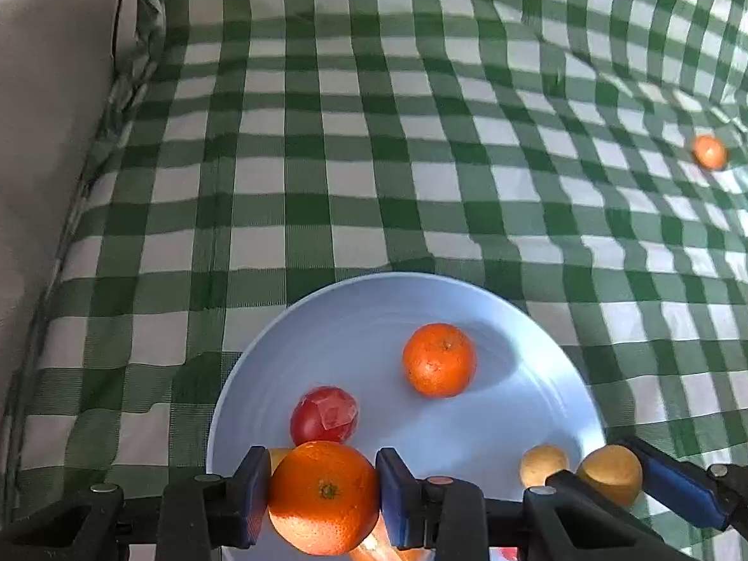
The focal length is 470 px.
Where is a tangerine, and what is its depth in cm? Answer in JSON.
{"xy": [439, 360], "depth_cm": 22.5}
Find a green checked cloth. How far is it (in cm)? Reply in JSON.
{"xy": [403, 142], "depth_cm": 32.4}
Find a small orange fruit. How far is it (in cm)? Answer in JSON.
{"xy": [710, 152], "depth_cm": 34.6}
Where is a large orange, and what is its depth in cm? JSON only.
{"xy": [325, 497], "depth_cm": 12.5}
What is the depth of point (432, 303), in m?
0.25
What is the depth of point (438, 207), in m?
0.30
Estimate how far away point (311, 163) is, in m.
0.31
